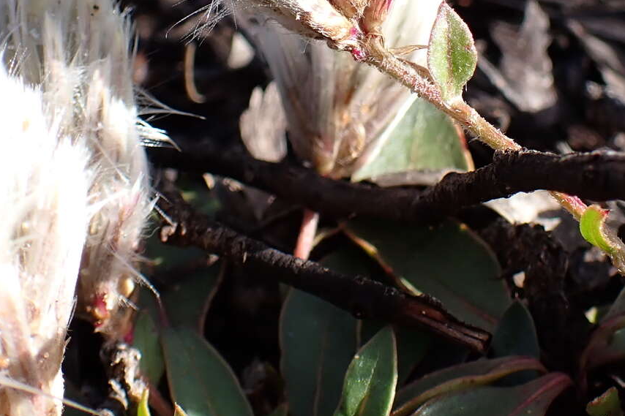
<question>The charred twig seen at (x=315, y=277): how wide?</question>
<answer>I'd say 0.002 meters.</answer>
<question>So how far away from us is the charred twig seen at (x=315, y=277) in this picture?</question>
<answer>0.111 meters from the camera.</answer>
